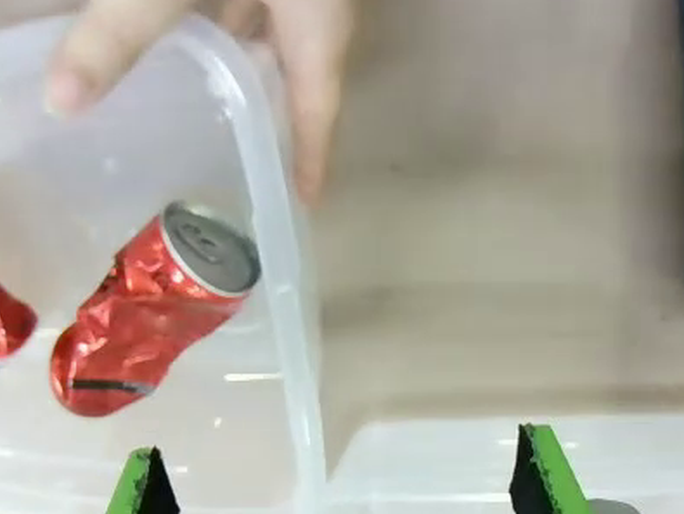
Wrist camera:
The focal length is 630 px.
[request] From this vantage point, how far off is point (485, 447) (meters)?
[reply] 0.406 m.
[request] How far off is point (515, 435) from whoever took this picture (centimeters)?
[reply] 40.7 cm.
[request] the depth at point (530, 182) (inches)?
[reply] 13.8 in.
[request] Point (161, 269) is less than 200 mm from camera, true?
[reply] No.
